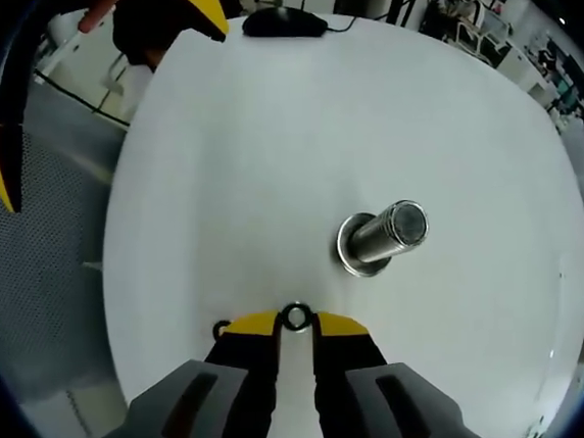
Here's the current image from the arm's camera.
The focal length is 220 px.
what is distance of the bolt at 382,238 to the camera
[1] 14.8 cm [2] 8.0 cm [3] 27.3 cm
2
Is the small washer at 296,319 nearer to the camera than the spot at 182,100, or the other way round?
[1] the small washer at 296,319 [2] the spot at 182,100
1
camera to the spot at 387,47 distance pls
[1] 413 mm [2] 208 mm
2
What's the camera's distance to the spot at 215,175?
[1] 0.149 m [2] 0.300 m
1
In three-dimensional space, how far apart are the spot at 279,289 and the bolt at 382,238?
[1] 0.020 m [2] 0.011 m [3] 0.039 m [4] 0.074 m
4
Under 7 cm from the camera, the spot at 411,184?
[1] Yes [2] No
2
